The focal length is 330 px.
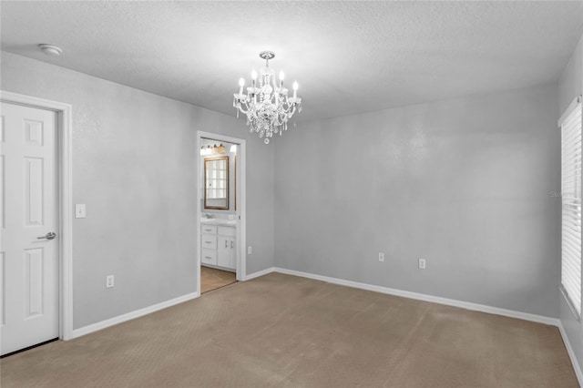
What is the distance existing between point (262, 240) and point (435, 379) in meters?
3.36

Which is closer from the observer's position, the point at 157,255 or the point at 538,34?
the point at 538,34

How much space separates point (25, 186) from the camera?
2779mm

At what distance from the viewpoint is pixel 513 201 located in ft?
11.6

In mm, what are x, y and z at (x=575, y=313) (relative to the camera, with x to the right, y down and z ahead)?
(2142, 904, 2475)

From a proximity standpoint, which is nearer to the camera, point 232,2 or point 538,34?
point 232,2

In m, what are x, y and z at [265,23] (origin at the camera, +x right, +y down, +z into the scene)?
(-0.17, -1.12, 2.16)

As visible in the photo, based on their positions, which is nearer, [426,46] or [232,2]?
[232,2]

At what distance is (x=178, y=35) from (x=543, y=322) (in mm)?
4304

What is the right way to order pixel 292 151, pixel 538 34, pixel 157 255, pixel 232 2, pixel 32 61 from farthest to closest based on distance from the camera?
1. pixel 292 151
2. pixel 157 255
3. pixel 32 61
4. pixel 538 34
5. pixel 232 2

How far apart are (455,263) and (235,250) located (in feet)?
10.4

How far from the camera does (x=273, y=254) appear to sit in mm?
5508

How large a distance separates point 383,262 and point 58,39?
13.6 feet

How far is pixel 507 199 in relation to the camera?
11.7 feet

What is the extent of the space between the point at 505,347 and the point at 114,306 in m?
3.69

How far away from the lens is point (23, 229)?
2.76 meters

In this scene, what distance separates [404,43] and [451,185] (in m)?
2.09

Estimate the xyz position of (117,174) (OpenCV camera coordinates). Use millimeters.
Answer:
(-1788, -201, 3359)

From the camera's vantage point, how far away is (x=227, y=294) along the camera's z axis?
14.0ft

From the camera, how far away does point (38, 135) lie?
112 inches

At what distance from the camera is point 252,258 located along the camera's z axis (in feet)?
16.8

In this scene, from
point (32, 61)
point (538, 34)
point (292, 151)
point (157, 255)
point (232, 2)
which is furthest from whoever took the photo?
point (292, 151)

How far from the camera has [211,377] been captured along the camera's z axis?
236 centimetres
